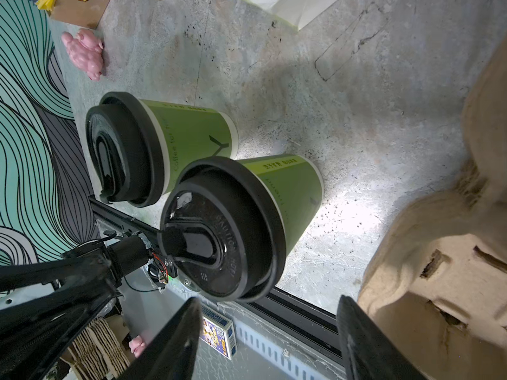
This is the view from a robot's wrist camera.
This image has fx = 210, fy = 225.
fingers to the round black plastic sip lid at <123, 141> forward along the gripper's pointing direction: 84 millimeters
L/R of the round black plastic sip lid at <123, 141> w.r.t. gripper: left
